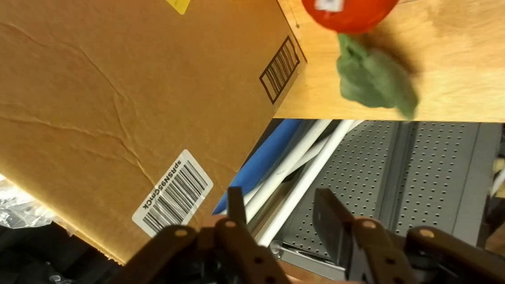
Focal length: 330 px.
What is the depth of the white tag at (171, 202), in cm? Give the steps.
Physical size ≈ 7.5 cm
Opposite edges: (148, 234), (200, 166)
Size in the image = sqrt((200 - 148)^2 + (234 - 166)^2) = 86 px
Depth = focal length * physical size / size in the image = 330 * 7.5 / 86 = 28.8 cm
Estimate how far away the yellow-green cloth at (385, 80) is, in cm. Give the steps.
Physical size ≈ 8.8 cm
Opposite edges: (337, 63), (414, 91)
Size in the image = sqrt((414 - 337)^2 + (91 - 63)^2) = 82 px
Depth = focal length * physical size / size in the image = 330 * 8.8 / 82 = 35.4 cm
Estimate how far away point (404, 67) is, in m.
0.347
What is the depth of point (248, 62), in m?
0.335
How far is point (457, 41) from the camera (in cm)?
30.1
